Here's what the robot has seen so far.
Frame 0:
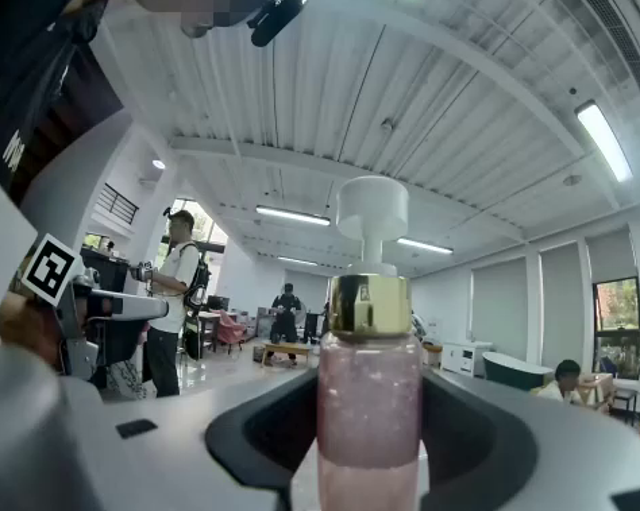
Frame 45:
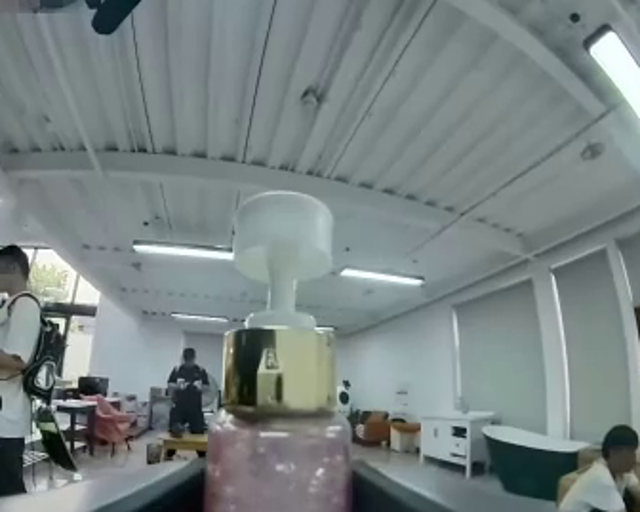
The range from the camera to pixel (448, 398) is 4.11 m.
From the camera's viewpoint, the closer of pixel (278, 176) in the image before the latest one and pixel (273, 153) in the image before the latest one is pixel (273, 153) in the image before the latest one.
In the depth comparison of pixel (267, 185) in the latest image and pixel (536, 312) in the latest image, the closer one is pixel (267, 185) in the latest image.
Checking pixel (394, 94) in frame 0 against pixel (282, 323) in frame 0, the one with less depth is pixel (394, 94) in frame 0.
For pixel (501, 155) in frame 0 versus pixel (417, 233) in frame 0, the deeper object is pixel (417, 233) in frame 0.
